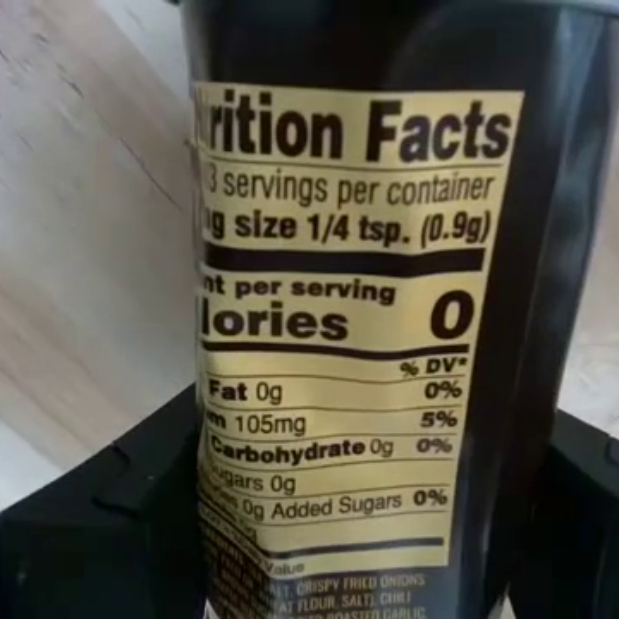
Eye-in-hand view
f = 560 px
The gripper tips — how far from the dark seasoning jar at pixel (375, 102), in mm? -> Approximately 69 mm.
